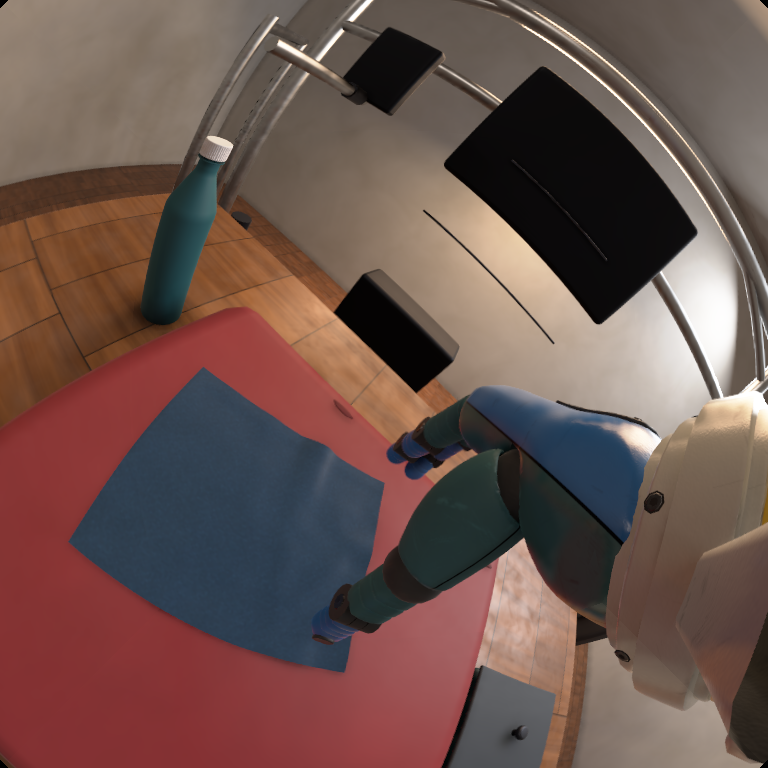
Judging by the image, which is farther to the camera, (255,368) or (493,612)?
(493,612)

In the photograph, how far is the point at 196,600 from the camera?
0.468 ft

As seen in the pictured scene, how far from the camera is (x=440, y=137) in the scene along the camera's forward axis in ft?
5.17

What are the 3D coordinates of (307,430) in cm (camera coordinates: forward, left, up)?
(28.3, 6.9, -4.2)

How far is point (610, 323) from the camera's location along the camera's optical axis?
169.8 centimetres

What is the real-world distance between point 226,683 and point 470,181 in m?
1.09

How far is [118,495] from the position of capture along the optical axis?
0.483 ft

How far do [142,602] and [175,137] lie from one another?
3049 mm

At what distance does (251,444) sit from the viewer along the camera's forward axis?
9.35 inches

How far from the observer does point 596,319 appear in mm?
837

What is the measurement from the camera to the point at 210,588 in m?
0.15

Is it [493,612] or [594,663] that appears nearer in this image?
[493,612]

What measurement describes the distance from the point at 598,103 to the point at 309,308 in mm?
2158

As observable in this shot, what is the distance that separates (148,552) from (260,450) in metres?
0.12

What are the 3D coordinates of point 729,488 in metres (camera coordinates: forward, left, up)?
(0.024, -0.047, -0.014)

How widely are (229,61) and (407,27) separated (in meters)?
1.36

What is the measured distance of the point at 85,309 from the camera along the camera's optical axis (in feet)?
0.83

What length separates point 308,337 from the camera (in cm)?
48.0

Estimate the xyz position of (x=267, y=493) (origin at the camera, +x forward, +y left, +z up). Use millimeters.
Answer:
(222, 87, -82)

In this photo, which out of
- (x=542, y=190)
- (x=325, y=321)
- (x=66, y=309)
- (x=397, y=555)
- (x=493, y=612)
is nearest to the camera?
(x=397, y=555)

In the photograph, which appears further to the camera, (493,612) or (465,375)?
(465,375)

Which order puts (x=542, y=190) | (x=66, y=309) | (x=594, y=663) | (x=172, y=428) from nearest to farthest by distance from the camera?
(x=172, y=428) < (x=66, y=309) < (x=542, y=190) < (x=594, y=663)

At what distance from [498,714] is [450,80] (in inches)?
60.82
